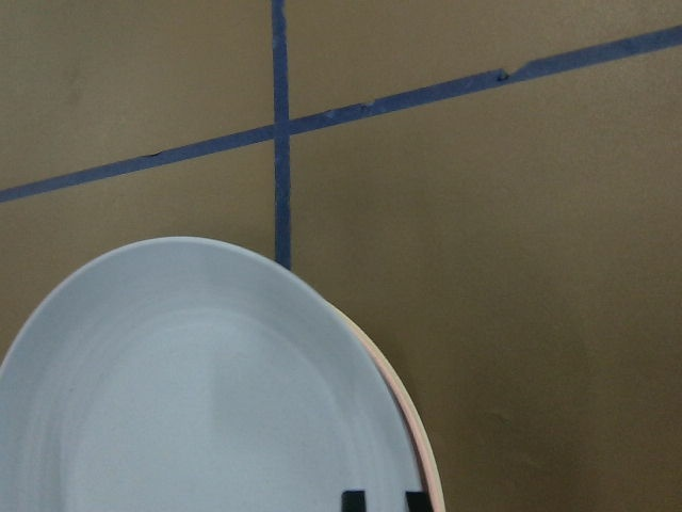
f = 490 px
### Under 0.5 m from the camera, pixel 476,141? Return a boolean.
True

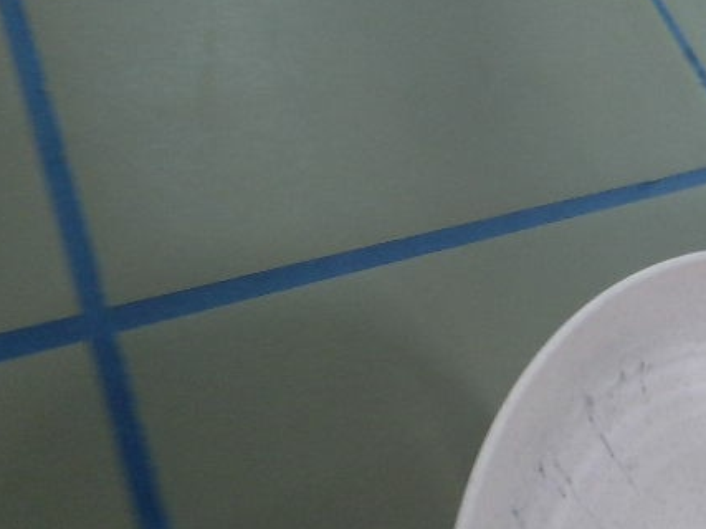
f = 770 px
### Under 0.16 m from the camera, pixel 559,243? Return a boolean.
False

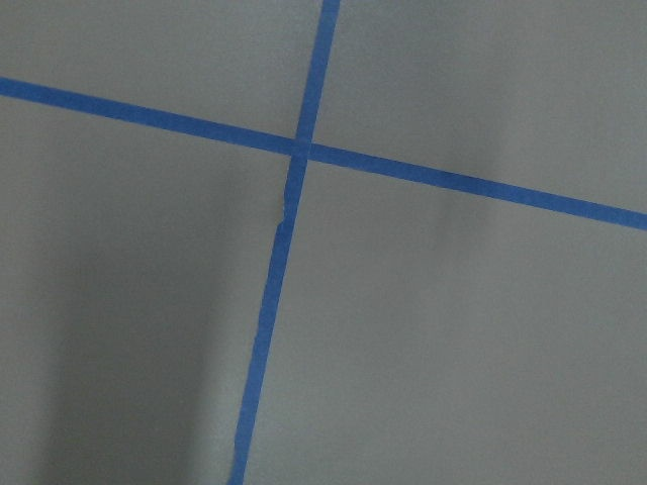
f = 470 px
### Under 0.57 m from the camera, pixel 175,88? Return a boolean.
True

